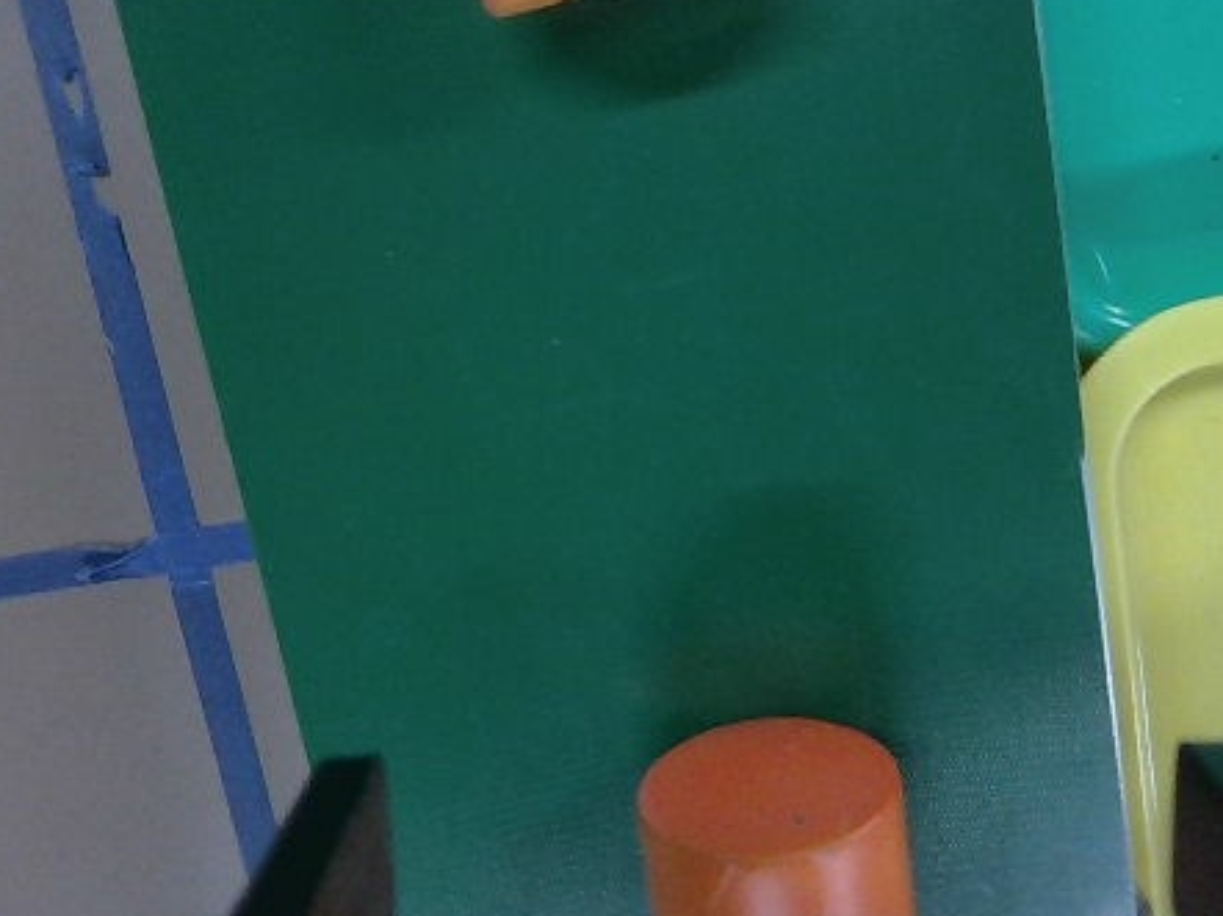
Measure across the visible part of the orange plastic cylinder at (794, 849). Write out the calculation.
Actual span ~ 4.3 cm
Edge pixels: (646, 849), (906, 849)
Span in the image = 906 - 646 = 260 px
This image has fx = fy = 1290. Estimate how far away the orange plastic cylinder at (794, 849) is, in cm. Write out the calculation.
Distance = focal length * actual span / span in the image = 1290 * 4.3 / 260 = 21.3 cm
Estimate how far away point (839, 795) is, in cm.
21.0
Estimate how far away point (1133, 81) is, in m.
0.287
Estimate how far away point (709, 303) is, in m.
0.222
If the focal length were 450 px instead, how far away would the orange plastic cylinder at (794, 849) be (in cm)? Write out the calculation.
Distance = focal length * actual span / span in the image = 450 * 4.3 / 260 = 7.4 cm
